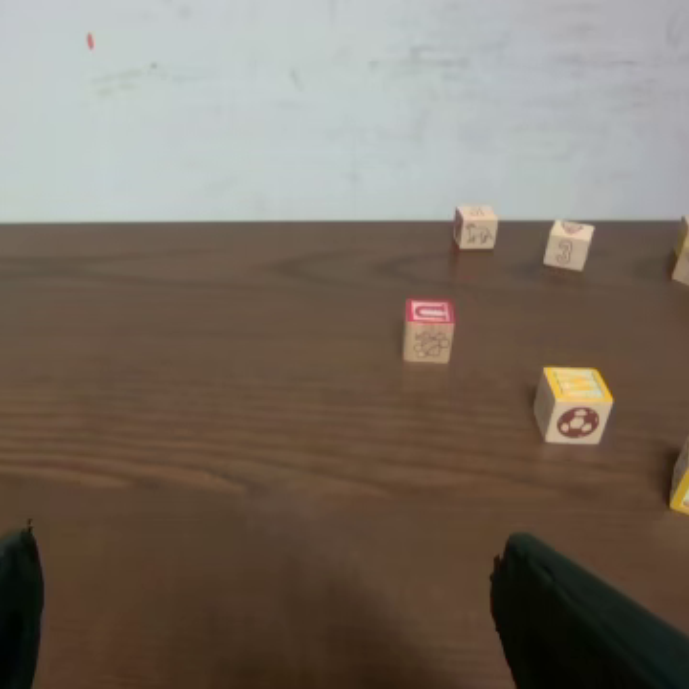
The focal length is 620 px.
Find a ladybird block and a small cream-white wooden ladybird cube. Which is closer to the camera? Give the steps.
Ladybird block: pixel (427, 312), depth ≈ 39.7 cm
Small cream-white wooden ladybird cube: pixel (567, 245), depth ≈ 49.2 cm
Compare the depths: 39.7 < 49.2
Closer: ladybird block
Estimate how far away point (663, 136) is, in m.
0.534
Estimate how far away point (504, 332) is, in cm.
43.3
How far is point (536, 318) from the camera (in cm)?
44.5
